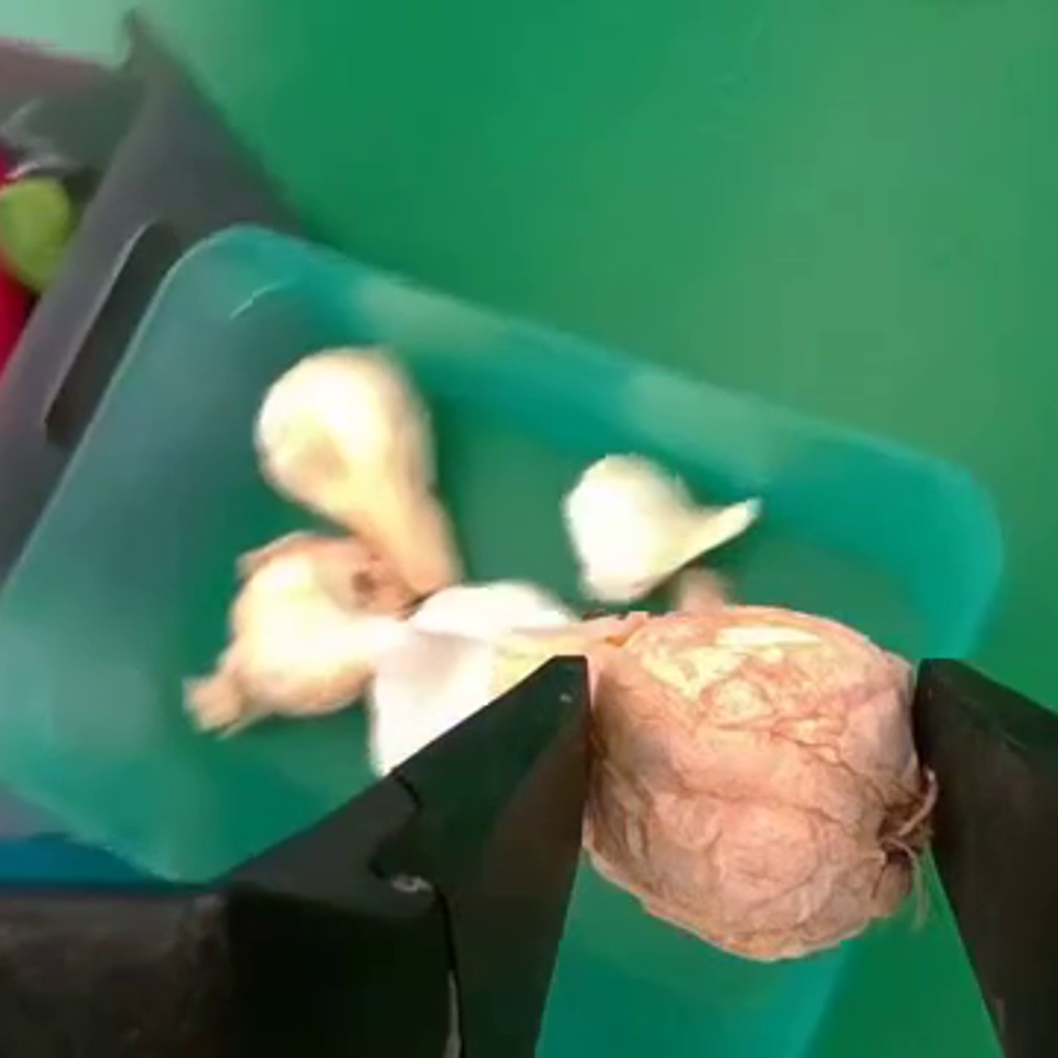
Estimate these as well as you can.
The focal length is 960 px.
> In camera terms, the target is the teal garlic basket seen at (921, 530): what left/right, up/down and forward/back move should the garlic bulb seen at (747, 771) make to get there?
5.5 cm right, 2.5 cm up, 12.7 cm forward
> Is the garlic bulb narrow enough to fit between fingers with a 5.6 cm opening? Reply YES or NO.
YES
